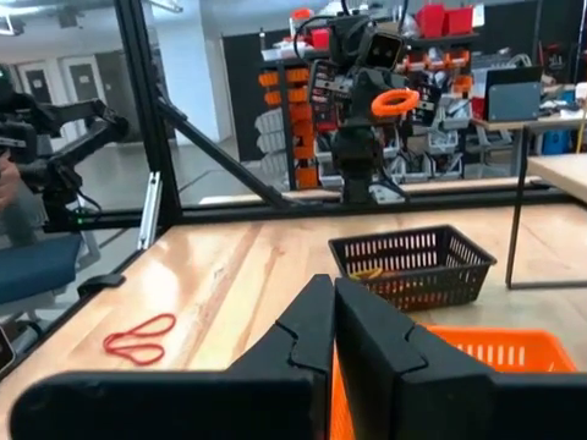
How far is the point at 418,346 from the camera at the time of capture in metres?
0.064

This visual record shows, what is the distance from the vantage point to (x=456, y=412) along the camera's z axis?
40 mm

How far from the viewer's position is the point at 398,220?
68.2cm

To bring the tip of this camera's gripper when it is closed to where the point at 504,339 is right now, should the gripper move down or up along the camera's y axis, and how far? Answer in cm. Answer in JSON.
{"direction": "down", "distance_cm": 6.7}

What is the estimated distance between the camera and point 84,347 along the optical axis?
0.432 m

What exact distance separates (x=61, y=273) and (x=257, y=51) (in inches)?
104.65

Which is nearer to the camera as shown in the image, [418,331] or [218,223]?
[418,331]

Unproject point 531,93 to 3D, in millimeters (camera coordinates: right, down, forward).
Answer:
(1185, -631, 1973)

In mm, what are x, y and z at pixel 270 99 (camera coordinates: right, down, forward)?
(-153, -810, 2674)

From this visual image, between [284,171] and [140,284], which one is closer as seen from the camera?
[140,284]

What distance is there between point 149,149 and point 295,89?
1973 mm

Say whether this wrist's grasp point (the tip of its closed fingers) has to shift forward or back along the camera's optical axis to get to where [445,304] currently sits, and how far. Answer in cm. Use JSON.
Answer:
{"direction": "forward", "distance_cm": 31.8}

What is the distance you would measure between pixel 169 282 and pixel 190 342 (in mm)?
154

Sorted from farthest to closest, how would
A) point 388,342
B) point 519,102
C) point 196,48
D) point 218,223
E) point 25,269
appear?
point 196,48
point 519,102
point 25,269
point 218,223
point 388,342

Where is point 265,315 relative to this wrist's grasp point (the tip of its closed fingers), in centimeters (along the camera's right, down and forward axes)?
(-4.2, 9.1, 34.7)

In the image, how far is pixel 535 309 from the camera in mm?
410

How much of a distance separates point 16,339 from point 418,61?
2108 mm

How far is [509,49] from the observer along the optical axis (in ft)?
10.999

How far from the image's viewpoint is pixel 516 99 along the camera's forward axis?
6.535ft

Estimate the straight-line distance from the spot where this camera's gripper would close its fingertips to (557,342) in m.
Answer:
0.250

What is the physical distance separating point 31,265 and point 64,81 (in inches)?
115.50

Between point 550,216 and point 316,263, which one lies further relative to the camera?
point 550,216

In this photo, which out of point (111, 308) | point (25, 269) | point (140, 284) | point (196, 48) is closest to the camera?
point (111, 308)

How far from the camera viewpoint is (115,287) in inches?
22.09

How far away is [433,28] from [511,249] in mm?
1888

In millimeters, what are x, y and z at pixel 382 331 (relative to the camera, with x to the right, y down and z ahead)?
(16, 20, 70)

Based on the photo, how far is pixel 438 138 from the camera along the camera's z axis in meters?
2.169
